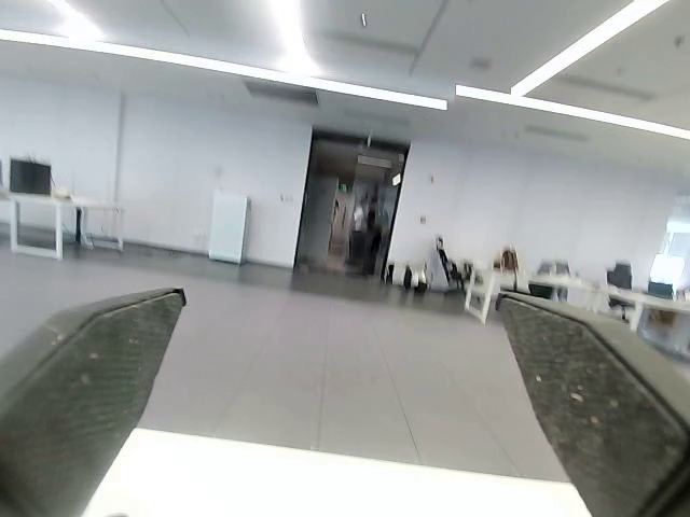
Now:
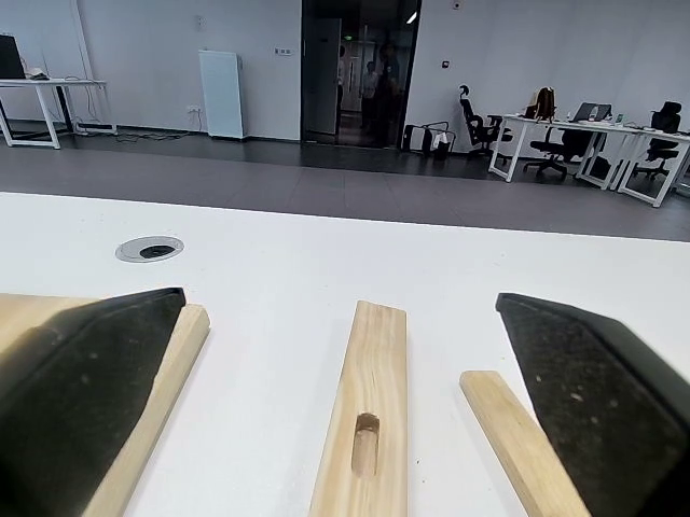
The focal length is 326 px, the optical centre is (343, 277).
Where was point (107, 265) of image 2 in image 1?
out of view
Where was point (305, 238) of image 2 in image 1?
[271, 490]
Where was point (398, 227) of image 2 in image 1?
[363, 466]
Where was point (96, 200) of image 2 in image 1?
hidden
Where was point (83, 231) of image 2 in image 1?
hidden
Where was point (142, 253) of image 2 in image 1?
out of view
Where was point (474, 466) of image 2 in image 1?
out of view
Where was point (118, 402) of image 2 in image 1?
on the gripper
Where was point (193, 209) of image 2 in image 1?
[171, 435]
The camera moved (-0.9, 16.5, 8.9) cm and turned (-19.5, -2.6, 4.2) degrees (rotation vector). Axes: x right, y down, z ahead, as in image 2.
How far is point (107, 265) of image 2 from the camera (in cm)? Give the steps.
In image 1: out of view, so can't triangulate
Estimated depth ≈ 30.2 cm
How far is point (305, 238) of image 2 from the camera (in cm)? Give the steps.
In image 1: (271, 490)
Lens distortion: small
Without the rotation = (271, 490) rotated by (19.5, 2.6, -4.2) degrees = (305, 359)
Shift in y = 359 - 238 = 121 px
Pixels from centre = 359 - 277 = 82 px
Depth = (focal length * move down - pixels from centre * move ahead) / shift = (326 * 16.5 - 82 * 8.9) / 121 = (5379 - 729.8) / 121 = 4649.2 / 121 = 38.4 cm
